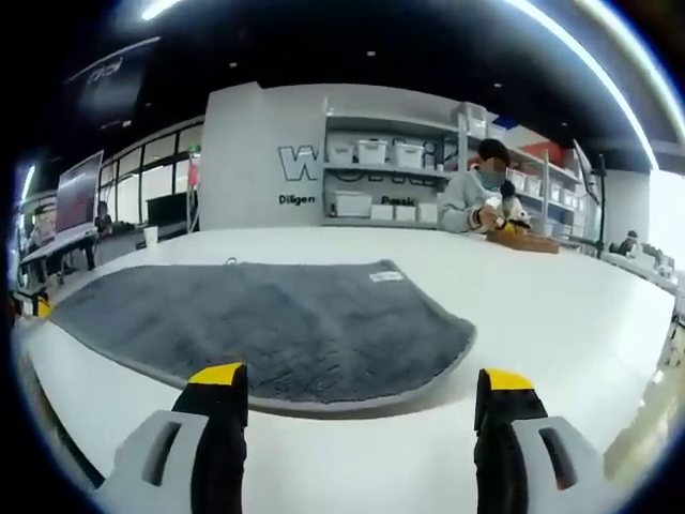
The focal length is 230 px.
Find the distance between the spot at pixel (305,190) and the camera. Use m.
2.674
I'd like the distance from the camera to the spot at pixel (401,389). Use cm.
14.3
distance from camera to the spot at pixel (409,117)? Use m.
2.484
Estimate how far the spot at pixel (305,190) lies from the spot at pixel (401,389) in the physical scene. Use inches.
110.9
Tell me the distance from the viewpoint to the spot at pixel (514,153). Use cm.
222.5
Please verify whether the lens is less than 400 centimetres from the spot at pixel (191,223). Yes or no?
Yes.
